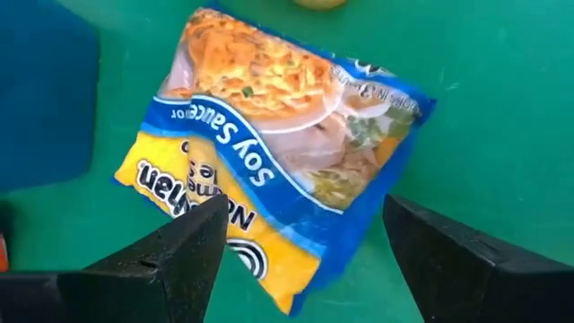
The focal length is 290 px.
**Give a pixel on the blue-edged packet, and its distance along the optical axis in centimeters. If it isn't there, say "NOT_FOUND".**
268,153, 12.0 centimetres

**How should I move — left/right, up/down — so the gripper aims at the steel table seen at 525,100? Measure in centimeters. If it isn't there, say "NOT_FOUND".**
NOT_FOUND

